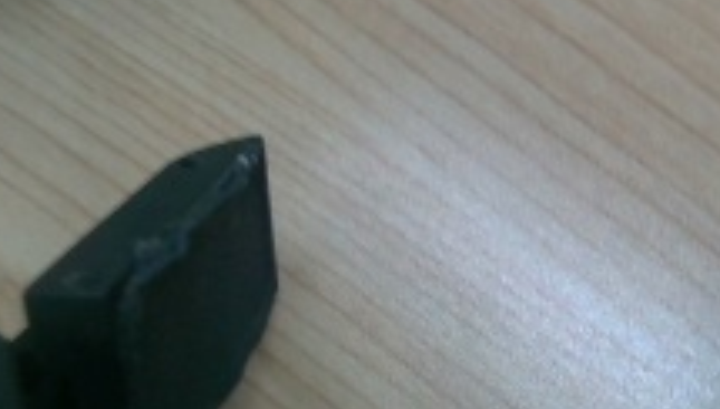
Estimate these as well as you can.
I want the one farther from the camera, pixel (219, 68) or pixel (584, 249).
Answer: pixel (219, 68)
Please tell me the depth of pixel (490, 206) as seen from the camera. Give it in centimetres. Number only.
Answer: 10.9
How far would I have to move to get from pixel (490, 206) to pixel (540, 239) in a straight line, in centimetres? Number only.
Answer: 0.9
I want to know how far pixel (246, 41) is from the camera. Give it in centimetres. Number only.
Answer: 12.6
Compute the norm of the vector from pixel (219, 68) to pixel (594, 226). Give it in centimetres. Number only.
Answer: 6.6
